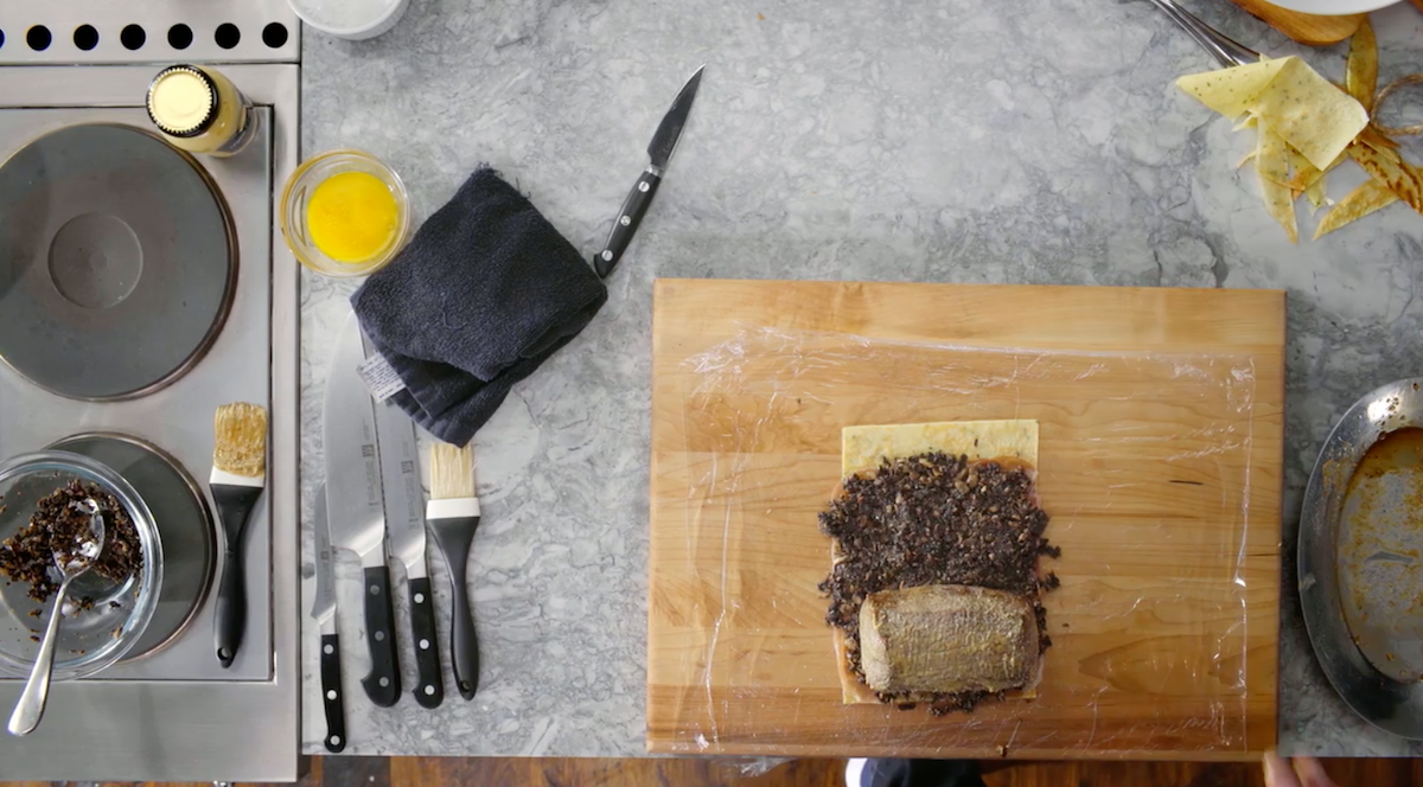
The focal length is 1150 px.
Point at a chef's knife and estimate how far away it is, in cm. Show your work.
Position in the image: (361, 505)
Endpoints: (346, 320), (385, 704)
Span in pixels = √((385 - 346)² + (704 - 320)²) = 386 px
Real span ≈ 33.0 cm
Distance = focal length · real span / span in pixels = 1150 · 33.0 / 386 = 98.3 cm
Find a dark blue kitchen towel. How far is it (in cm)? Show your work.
Position in the image: (477, 306)
Endpoints: (406, 411), (536, 210)
Span in pixels = √((536 - 406)² + (411 - 210)²) = 239 px
Real span ≈ 20.0 cm
Distance = focal length · real span / span in pixels = 1150 · 20.0 / 239 = 96.2 cm
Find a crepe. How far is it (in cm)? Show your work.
Position in the image: (910, 446)
Endpoints: (841, 699), (955, 423)
Span in pixels = √((955 - 841)² + (699 - 423)²) = 299 px
Real span ≈ 24.1 cm
Distance = focal length · real span / span in pixels = 1150 · 24.1 / 299 = 92.7 cm
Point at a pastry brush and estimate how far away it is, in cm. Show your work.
Position in the image: (236, 511)
Endpoints: (225, 667), (242, 403)
Span in pixels = √((242 - 225)² + (667 - 403)²) = 265 px
Real span ≈ 22.7 cm
Distance = focal length · real span / span in pixels = 1150 · 22.7 / 265 = 98.5 cm
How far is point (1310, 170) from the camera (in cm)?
99.1
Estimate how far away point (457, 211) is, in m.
0.963
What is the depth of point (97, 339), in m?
0.971
